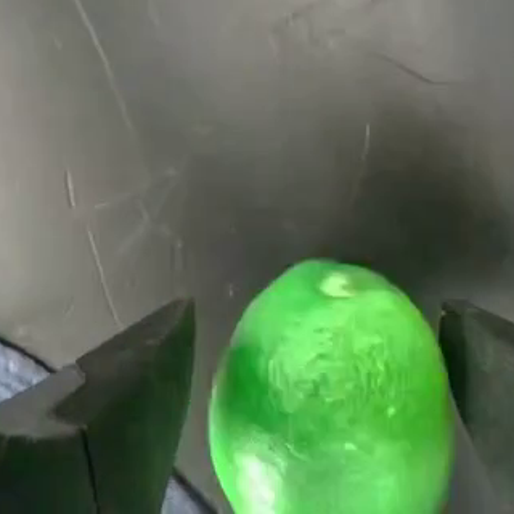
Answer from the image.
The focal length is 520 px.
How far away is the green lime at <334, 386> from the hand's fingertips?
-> 0.019 m
